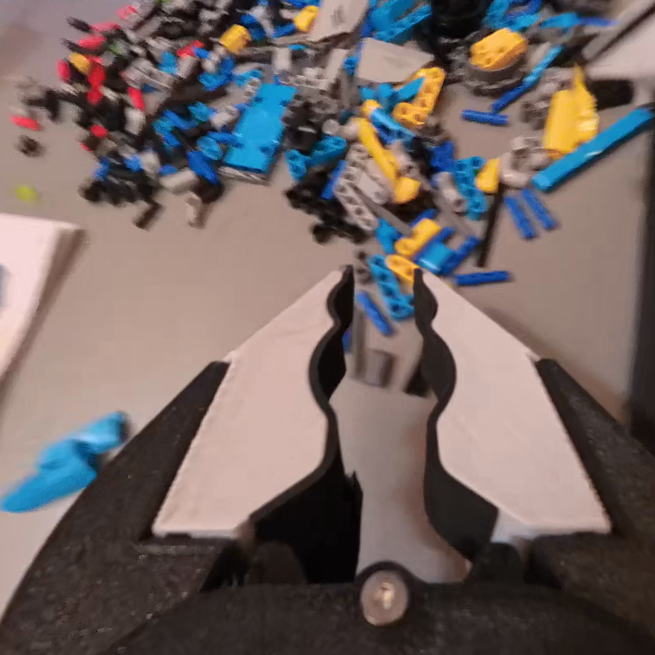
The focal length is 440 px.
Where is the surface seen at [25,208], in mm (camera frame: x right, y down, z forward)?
(-159, -65, 261)

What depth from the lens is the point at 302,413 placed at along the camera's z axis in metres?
0.084

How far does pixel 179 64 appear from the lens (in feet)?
0.871

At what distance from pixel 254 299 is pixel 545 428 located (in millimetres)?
160

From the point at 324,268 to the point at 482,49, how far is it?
14.3 centimetres

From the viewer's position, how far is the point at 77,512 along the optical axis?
0.235ft

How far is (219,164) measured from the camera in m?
0.241

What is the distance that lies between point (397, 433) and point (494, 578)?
0.407 ft

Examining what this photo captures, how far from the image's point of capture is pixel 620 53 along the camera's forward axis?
117 millimetres

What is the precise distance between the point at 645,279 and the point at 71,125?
0.317 meters

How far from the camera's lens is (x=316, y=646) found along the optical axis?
0.161 ft

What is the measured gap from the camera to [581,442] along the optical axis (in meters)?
0.071

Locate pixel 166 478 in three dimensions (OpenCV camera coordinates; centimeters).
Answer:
(-2.5, 2.4, 7.5)

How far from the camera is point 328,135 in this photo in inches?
8.95

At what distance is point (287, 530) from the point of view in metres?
0.070

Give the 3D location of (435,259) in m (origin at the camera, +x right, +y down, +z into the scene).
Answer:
(0.051, -0.031, 0.192)
